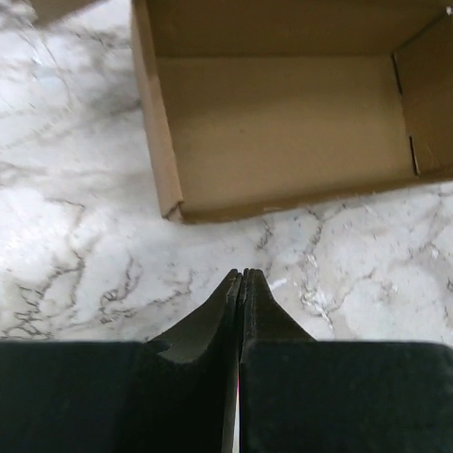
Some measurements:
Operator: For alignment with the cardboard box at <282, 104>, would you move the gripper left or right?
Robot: right
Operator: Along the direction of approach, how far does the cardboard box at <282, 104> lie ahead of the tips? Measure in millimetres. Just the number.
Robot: 126
